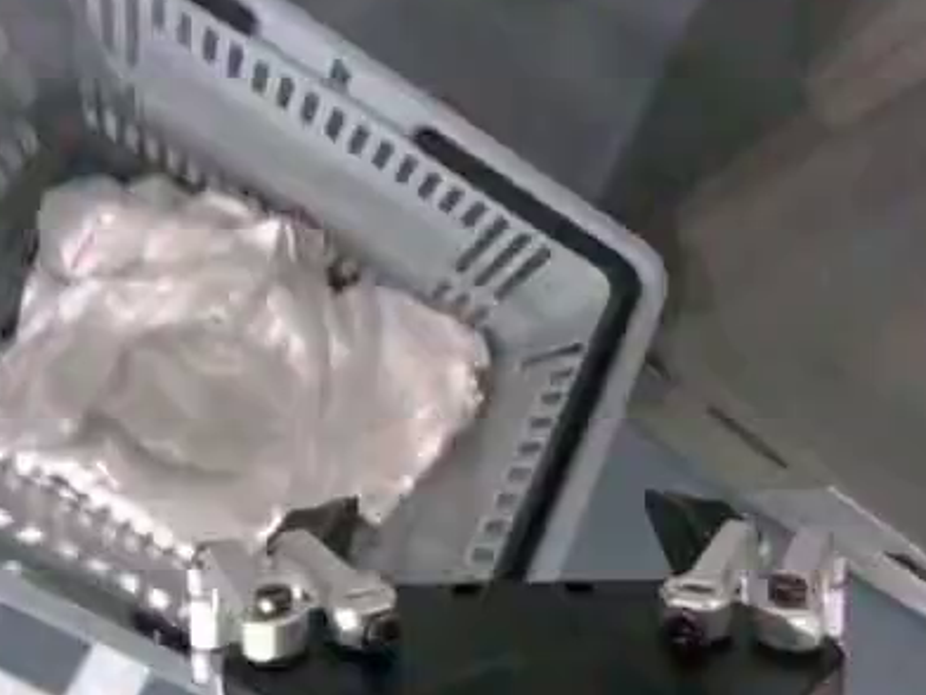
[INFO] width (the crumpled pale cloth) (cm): 27.1
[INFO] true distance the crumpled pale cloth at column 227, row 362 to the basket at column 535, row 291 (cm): 19.0
